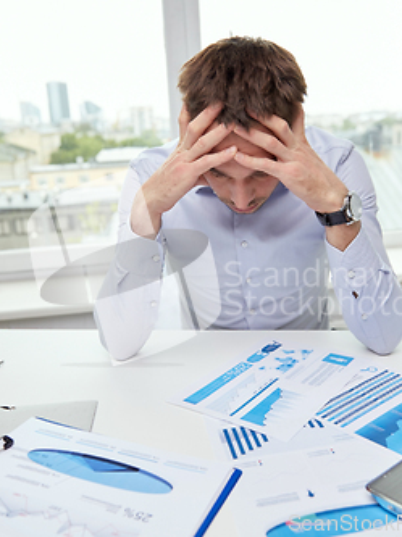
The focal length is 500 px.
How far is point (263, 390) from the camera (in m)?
0.848
